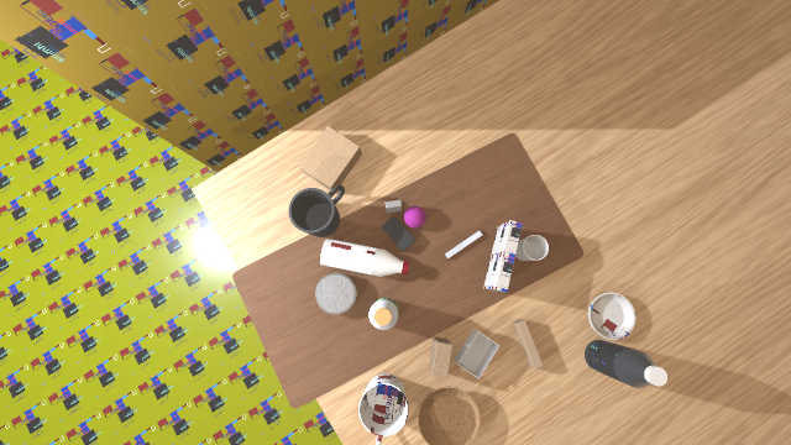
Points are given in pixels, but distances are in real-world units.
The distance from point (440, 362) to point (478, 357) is 4.7 inches.
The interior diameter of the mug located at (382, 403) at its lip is 3.4 inches.
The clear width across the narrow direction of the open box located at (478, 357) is 1.9 inches.
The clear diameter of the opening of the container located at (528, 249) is 1.8 inches.
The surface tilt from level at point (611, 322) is 0 deg.
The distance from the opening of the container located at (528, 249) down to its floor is 2.8 inches.
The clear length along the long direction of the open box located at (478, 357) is 2.9 inches.
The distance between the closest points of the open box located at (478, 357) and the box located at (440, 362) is 0.7 inches.
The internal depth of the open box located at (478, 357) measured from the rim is 1.9 inches.
